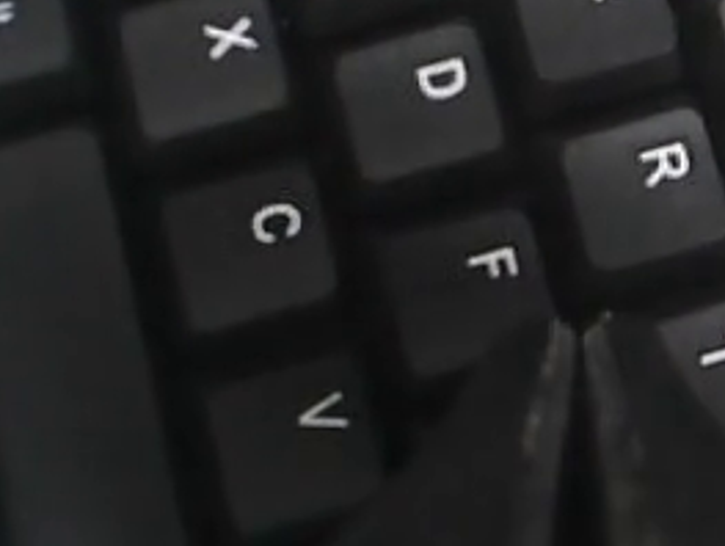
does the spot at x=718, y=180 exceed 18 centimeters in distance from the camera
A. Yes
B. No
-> B. No
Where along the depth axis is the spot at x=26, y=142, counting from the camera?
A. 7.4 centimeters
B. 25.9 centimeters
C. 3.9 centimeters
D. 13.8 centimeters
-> D. 13.8 centimeters
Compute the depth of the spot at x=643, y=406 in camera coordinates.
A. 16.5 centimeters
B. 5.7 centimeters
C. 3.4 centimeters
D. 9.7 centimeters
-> D. 9.7 centimeters
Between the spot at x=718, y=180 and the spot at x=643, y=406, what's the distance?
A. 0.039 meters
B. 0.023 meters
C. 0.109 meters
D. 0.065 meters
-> A. 0.039 meters
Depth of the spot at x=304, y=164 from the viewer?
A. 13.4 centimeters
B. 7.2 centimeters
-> A. 13.4 centimeters
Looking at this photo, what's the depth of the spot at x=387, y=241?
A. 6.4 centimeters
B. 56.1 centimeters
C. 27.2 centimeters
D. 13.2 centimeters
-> D. 13.2 centimeters
